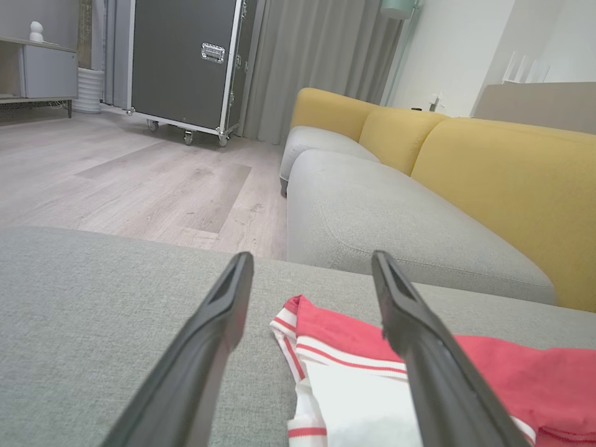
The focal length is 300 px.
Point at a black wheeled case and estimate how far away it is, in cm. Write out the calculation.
Pixel: (186, 56)
Opposite edges: (132, 66), (235, 73)
Apparent size = sqrt((235 - 132)^2 + (73 - 66)^2) = 103 px
Real size ≈ 71.1 cm
Distance = focal length * real size / apparent size = 300 * 71.1 / 103 = 207.1 cm
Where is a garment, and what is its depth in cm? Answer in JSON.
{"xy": [335, 323], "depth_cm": 22.3}
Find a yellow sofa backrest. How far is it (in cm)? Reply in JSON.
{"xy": [534, 187], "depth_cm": 81.9}
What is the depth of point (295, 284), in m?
0.329
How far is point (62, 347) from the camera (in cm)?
18.9
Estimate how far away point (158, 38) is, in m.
2.016
